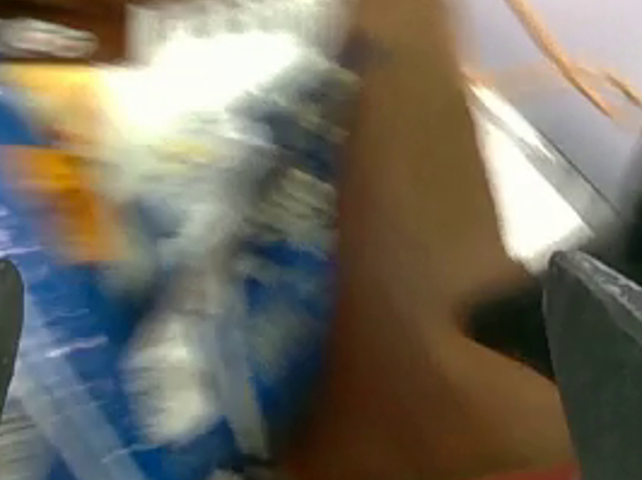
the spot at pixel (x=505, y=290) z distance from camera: 315 mm
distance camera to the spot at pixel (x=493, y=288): 323 mm
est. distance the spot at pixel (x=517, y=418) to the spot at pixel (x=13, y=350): 203 mm
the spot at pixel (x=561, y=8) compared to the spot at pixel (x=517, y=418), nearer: The spot at pixel (x=517, y=418)
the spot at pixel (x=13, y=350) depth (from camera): 149 mm
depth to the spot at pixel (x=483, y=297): 324 mm
